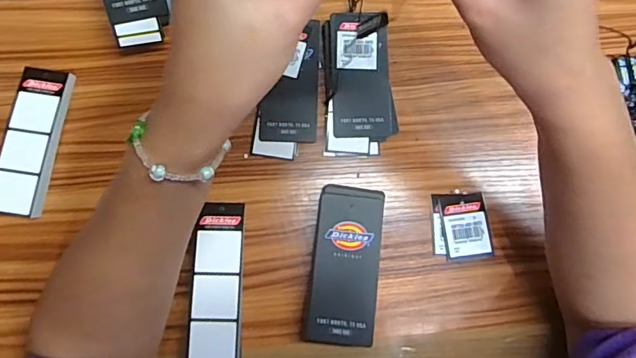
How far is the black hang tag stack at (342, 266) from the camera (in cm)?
38.4
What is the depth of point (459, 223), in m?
0.398
